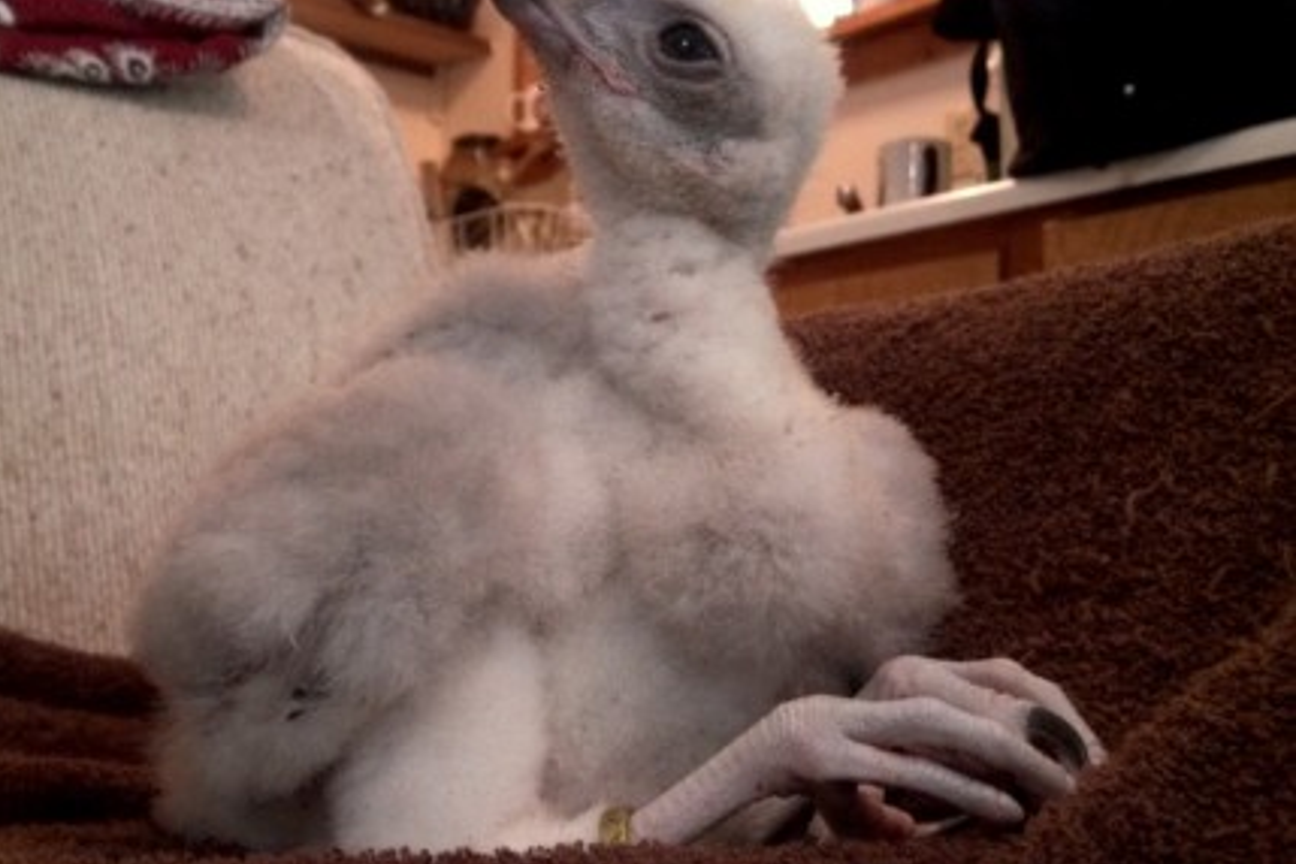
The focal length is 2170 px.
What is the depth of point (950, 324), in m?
0.613
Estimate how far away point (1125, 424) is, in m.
0.550
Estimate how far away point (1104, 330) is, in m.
0.565
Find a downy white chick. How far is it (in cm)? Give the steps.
Pixel: (590, 512)
Endpoints: (418, 847), (817, 40)
Span in the image = √((817 − 418)² + (847 − 40)²) = 900 px
True span ≈ 20.0 cm
Depth = focal length × true span ÷ span in the image = 2170 × 20.0 ÷ 900 = 48.2 cm
